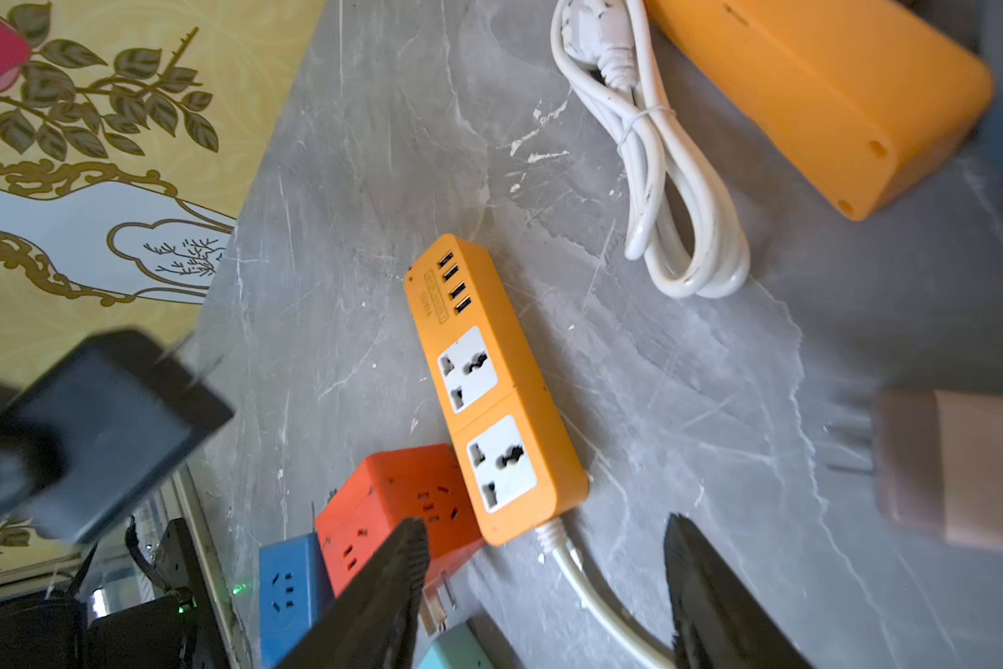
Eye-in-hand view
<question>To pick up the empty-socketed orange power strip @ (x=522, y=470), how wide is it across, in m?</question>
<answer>0.056m</answer>
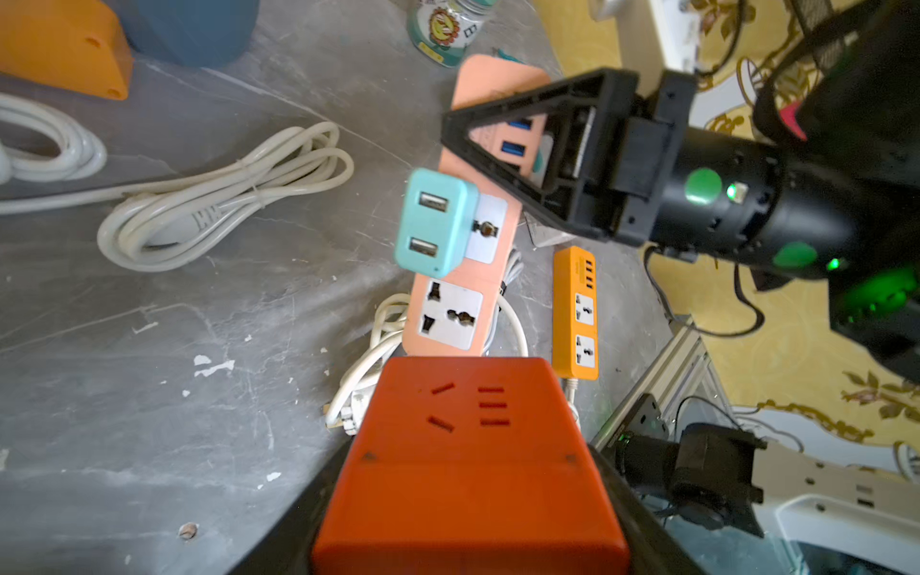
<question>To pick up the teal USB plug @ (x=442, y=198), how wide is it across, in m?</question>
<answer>0.033m</answer>
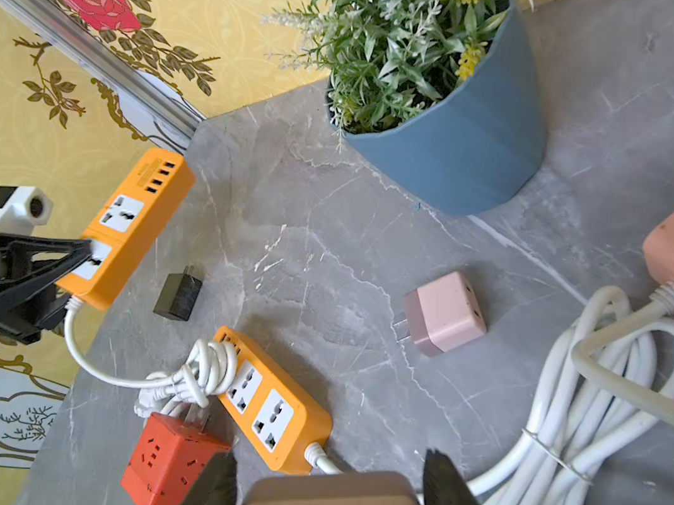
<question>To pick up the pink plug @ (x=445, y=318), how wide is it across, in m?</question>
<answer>0.048m</answer>
